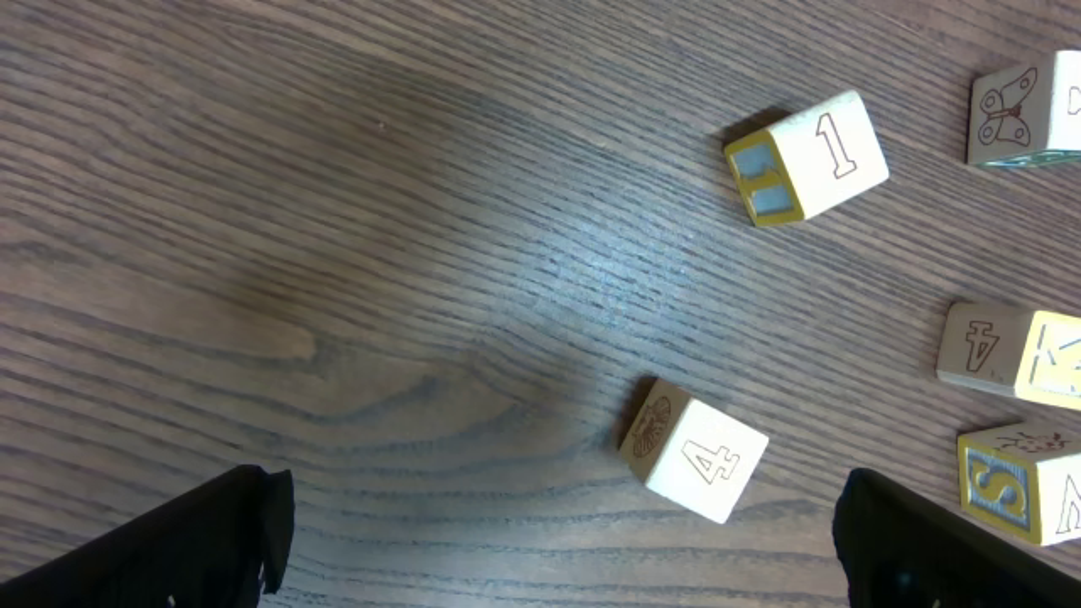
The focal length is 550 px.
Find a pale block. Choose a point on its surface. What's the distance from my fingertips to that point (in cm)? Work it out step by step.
Where the fingertips would meet: at (537, 500), depth ~ 9.5 cm
Pale block: at (693, 450), depth ~ 16.2 cm
Ahead = object depth - fingertip depth = 16.2 - 9.5 = 6.7 cm
Right of the fingertips ~ 4.5 cm
Down from the fingertips ~ 0.9 cm
Straight-line distance = sqrt(ahead**2 + right**2 + down**2) = sqrt(6.7**2 + 4.5**2 + 0.9**2) = 8.1 cm
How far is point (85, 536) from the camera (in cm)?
16.8
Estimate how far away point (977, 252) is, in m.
0.205
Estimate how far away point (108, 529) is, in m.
0.169
